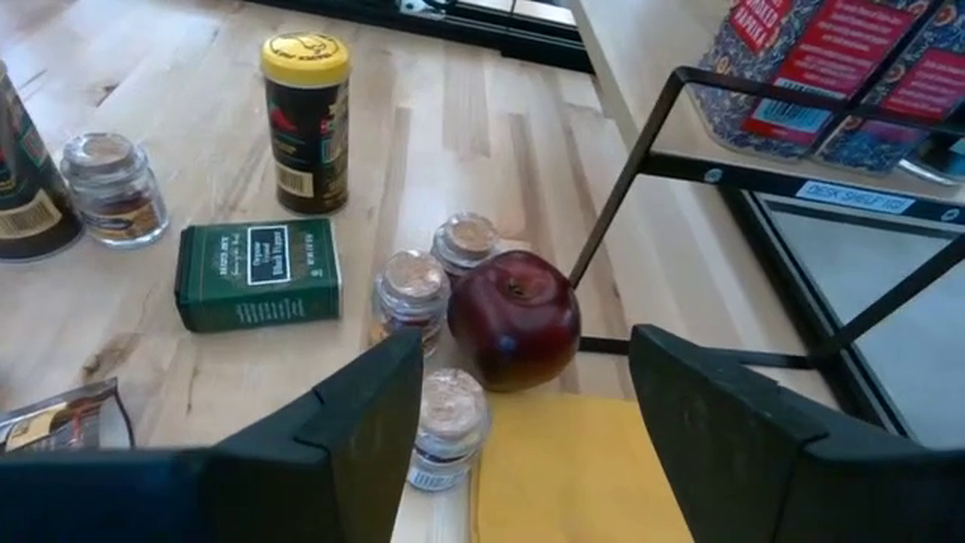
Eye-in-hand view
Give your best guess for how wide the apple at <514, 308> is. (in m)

That'd be about 0.061 metres.

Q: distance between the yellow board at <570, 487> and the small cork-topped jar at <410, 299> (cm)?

Straight line: 12.4 centimetres.

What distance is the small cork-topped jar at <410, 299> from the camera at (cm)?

Roughly 24.0 centimetres from the viewpoint.

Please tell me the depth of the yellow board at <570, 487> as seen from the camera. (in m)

0.244 metres from the camera.

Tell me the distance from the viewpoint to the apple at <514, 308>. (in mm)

Looks like 232 millimetres.

